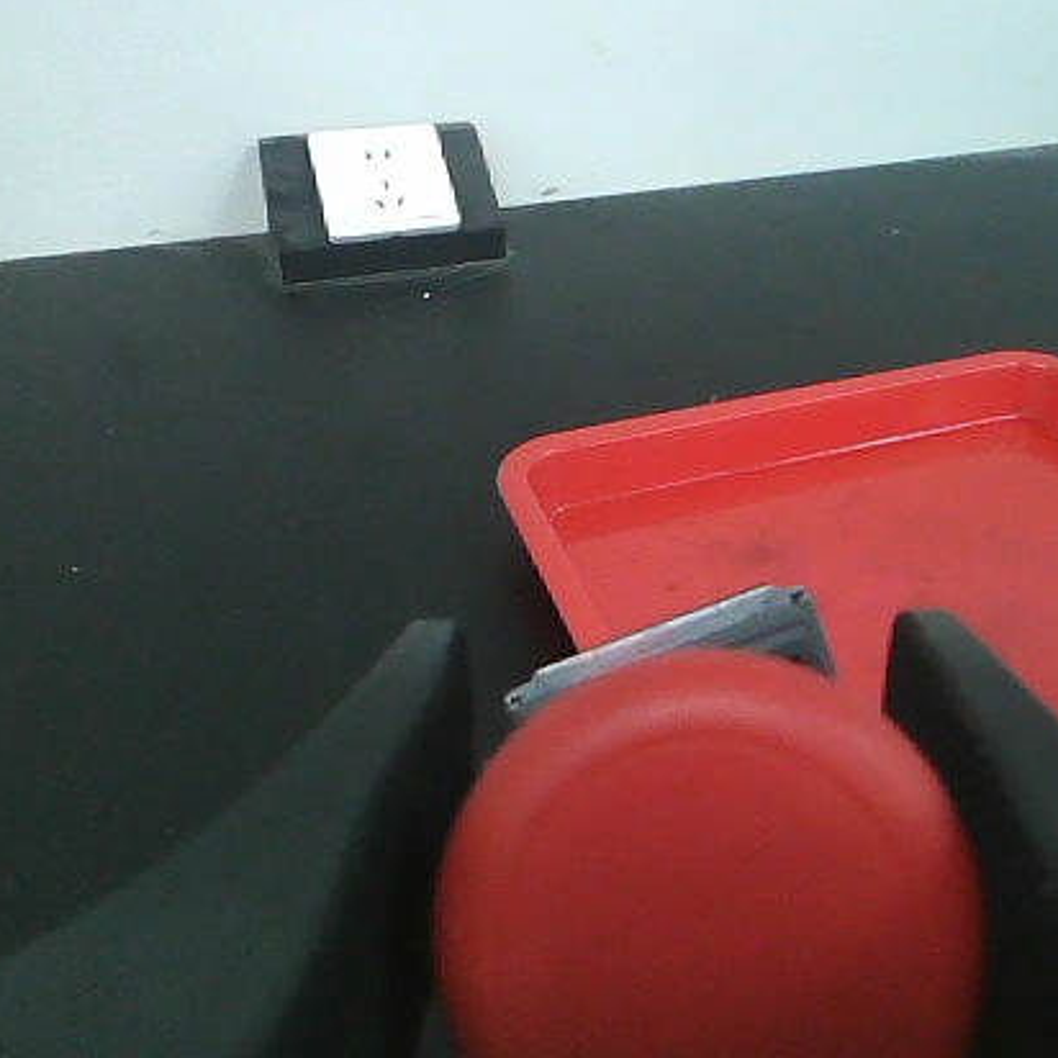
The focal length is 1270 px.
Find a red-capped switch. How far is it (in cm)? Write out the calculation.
Location: (710, 879)
Opposite edges: (458, 823), (959, 823)
Apparent size = 959 - 458 = 501 px
Real size ≈ 3.4 cm
Depth = focal length · real size / apparent size = 1270 · 3.4 / 501 = 8.6 cm
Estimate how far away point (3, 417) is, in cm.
67.3
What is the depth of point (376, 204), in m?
0.836
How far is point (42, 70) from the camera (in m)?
0.789
